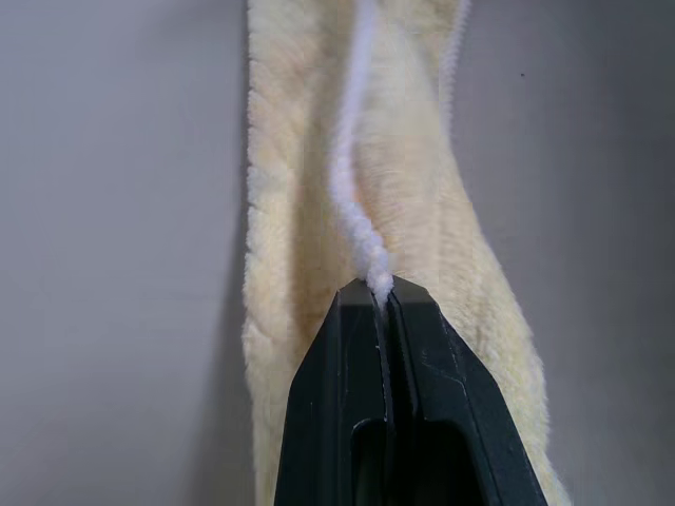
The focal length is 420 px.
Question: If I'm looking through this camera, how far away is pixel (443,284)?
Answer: 11.1cm.

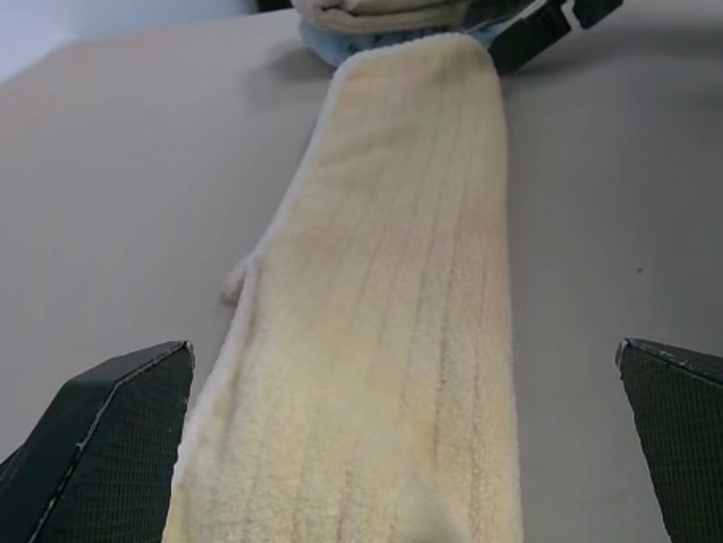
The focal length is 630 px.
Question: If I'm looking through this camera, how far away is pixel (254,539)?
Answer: 15.5cm.

